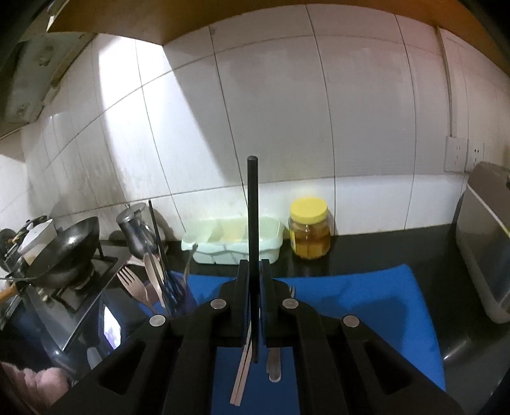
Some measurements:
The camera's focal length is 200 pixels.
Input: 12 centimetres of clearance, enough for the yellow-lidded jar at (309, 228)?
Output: Yes.
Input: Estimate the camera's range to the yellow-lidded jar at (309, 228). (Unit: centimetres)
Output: 36.0 centimetres, roughly.
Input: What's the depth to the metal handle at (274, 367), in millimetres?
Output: I'd say 214 millimetres.
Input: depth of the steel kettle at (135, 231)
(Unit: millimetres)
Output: Estimated at 432 millimetres.
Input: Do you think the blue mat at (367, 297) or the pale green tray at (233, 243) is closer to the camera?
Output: That would be the blue mat.
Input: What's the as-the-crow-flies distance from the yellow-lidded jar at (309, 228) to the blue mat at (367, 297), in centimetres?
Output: approx 16.9 centimetres
